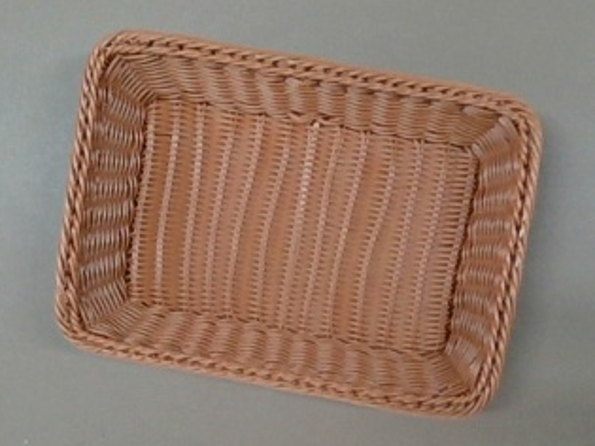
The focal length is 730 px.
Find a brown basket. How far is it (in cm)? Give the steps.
Position in the image: (289, 223)
Edges: (70, 183), (522, 263)
Size in the image = sqrt((522 - 70)^2 + (263 - 183)^2) = 459 px
Real size: about 34.6 cm
Depth = focal length * real size / size in the image = 730 * 34.6 / 459 = 55.0 cm
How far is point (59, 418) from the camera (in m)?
0.629
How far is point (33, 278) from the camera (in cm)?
62.0
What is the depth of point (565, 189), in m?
0.594
